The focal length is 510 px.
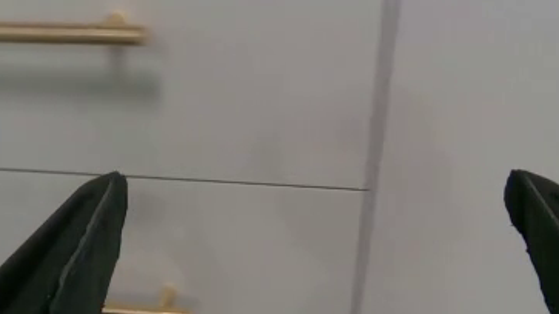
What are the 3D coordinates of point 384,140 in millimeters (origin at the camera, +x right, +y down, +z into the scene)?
(67, -10, 322)

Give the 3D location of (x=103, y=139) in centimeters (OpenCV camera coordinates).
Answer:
(-11.6, -1.1, 33.8)

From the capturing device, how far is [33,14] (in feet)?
0.961

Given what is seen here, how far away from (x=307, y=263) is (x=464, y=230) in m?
0.120

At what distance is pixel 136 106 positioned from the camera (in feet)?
1.059

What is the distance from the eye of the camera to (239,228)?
37.5cm

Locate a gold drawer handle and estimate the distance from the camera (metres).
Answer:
(16, 31), 0.268 metres

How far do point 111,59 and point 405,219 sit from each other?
8.74 inches

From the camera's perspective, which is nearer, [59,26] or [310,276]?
[59,26]

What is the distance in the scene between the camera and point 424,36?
0.281 meters

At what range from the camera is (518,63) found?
284mm

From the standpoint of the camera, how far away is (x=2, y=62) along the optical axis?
31.2 cm

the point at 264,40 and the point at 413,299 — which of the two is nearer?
the point at 264,40

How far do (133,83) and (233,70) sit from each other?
2.49 inches

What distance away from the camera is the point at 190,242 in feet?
1.273

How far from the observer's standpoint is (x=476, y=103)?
30.1 cm

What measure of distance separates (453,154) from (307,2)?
13.4cm
